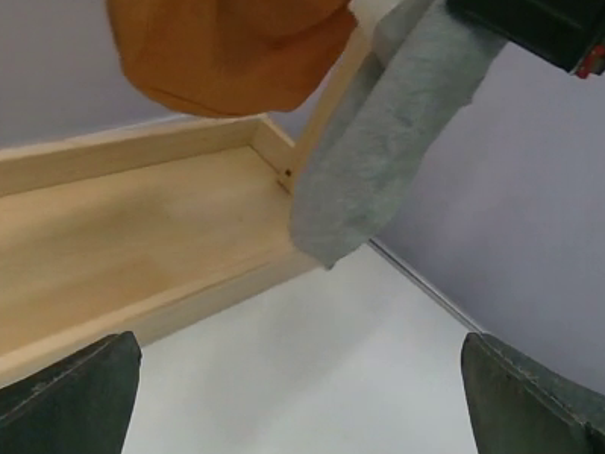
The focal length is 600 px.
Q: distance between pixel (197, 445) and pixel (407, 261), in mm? 459 mm
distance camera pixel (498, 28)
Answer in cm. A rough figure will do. 36 cm
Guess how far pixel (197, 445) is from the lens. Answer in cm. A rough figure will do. 49 cm
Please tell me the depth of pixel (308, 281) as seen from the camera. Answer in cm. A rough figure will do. 70 cm
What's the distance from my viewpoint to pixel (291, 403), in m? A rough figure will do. 0.56 m
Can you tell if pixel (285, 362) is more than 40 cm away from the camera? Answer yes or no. Yes
